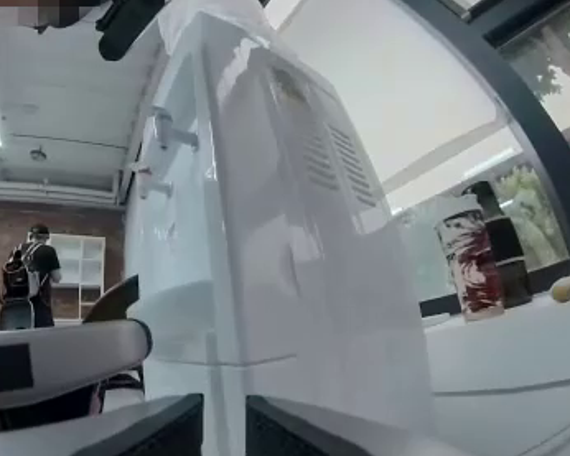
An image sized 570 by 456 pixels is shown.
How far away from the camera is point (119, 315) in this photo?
45.4 centimetres

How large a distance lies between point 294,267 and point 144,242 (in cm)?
30.5

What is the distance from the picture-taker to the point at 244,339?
0.413 ft

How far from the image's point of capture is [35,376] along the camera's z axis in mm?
55

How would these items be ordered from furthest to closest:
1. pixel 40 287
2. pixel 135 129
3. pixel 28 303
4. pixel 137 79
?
pixel 135 129
pixel 137 79
pixel 40 287
pixel 28 303

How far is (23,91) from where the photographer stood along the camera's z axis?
152.7cm

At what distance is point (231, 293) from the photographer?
136 millimetres

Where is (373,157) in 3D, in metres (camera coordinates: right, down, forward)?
(0.303, -0.244, 0.873)

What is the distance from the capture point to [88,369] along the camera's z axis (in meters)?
0.073

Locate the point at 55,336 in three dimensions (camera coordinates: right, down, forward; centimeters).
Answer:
(-9.4, 4.2, 6.8)

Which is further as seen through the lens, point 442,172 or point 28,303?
point 28,303

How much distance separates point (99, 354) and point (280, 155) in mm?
203

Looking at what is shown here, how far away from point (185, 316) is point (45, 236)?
2505 millimetres

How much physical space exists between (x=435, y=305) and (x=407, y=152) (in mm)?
461

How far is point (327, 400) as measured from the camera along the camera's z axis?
15.0 cm

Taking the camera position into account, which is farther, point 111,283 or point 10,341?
point 111,283

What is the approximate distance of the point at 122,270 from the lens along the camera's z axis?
290.4 centimetres

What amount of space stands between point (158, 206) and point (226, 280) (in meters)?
0.308

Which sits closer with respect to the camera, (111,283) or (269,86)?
(269,86)

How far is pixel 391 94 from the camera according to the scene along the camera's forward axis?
0.828 m

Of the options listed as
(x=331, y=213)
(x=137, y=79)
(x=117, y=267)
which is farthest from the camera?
(x=117, y=267)

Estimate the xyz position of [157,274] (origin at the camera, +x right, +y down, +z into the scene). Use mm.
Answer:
(-190, 65, 334)

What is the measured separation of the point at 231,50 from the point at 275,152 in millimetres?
157
